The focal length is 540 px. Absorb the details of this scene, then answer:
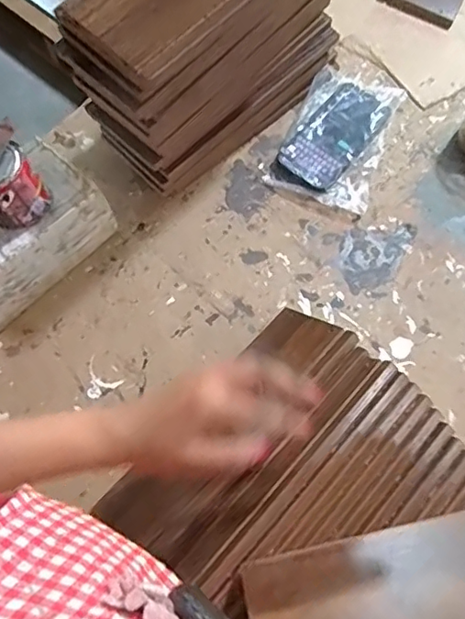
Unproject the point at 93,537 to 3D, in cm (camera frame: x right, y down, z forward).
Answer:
(-7.0, 11.5, 27.5)

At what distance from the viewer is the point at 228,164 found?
2.375ft

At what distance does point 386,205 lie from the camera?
27.32 inches

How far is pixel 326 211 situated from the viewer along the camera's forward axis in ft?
2.269

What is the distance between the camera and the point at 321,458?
1.553 ft

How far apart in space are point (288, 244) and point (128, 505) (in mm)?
355

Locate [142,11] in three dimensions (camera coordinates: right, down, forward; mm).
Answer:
(-82, -275, 504)

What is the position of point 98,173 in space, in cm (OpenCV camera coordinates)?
(-17.8, -18.1, 73.2)

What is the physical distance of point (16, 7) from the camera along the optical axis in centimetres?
231.7

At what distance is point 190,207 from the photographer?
702mm

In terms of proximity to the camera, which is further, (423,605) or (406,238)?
(406,238)

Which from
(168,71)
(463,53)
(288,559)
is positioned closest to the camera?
(288,559)

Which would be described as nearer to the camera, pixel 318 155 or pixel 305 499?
pixel 305 499

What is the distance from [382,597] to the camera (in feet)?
1.272

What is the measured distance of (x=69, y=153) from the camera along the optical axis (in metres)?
0.740

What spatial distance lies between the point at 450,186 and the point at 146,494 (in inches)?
21.32

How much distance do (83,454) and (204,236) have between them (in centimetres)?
34.3

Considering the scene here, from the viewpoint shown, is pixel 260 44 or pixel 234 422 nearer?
pixel 234 422

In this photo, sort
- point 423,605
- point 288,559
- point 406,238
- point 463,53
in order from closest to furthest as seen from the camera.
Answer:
1. point 423,605
2. point 288,559
3. point 406,238
4. point 463,53

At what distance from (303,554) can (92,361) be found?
1.060 feet

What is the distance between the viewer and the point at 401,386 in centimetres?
49.8

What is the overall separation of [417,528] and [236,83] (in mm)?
507

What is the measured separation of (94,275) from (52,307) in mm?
61
